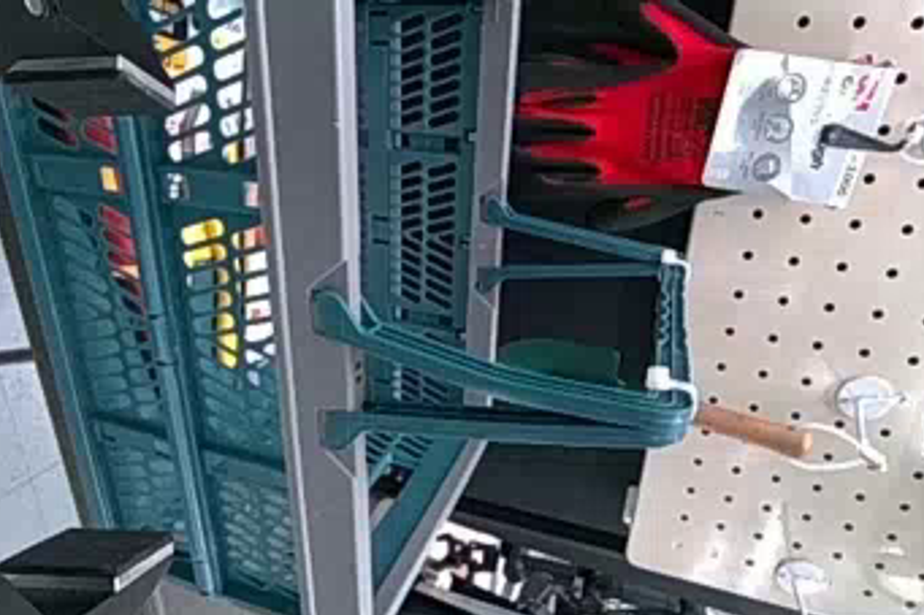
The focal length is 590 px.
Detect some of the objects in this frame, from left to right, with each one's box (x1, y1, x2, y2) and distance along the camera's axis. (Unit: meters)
- red and black glove: [512, 0, 742, 230], 0.348 m
- wooden handled tool: [696, 404, 813, 458], 0.354 m
- metal pegboard hook: [835, 377, 905, 471], 0.412 m

